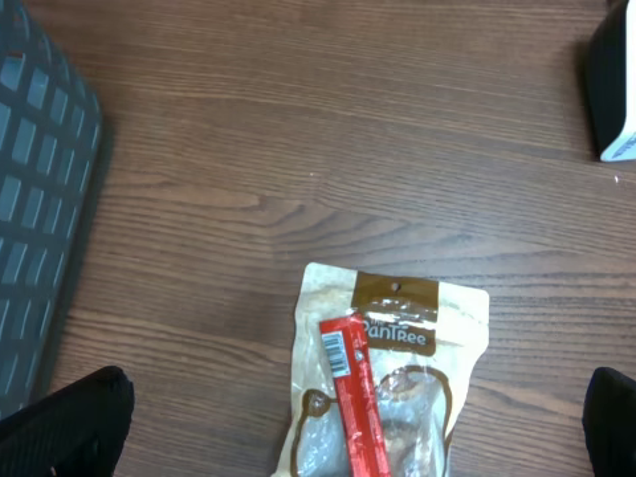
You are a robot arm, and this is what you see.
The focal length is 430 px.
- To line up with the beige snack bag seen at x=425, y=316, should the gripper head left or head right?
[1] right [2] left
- 1
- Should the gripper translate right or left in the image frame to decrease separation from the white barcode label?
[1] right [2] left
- 2
